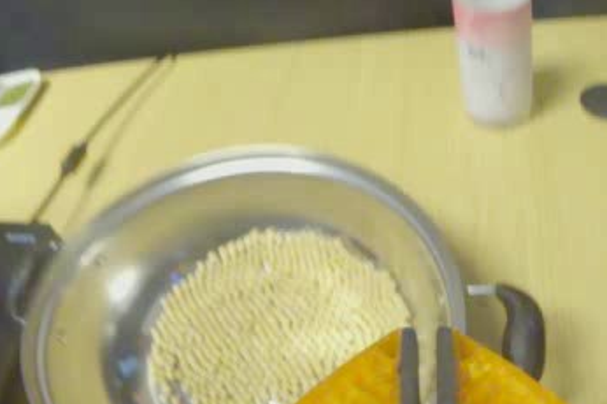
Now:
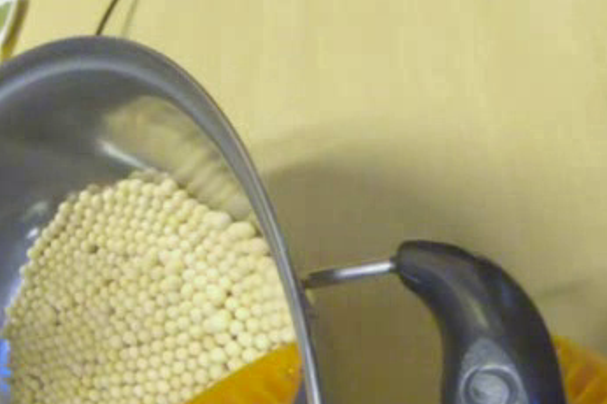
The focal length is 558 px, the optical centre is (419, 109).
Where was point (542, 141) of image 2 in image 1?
[394, 291]
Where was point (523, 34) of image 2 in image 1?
[412, 201]
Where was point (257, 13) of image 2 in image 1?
[215, 143]
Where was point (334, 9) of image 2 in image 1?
hidden
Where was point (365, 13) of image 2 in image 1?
hidden
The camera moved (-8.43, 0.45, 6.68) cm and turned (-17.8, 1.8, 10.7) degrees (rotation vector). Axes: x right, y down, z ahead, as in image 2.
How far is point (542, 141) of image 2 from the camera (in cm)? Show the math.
Same point in image 1: (394, 291)
Lens distortion: too large to triangulate
Depth by eye ≈ 31.6 cm
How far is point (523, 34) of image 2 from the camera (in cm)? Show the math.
Same point in image 1: (412, 201)
Lens distortion: too large to triangulate
Depth by eye ≈ 35.9 cm
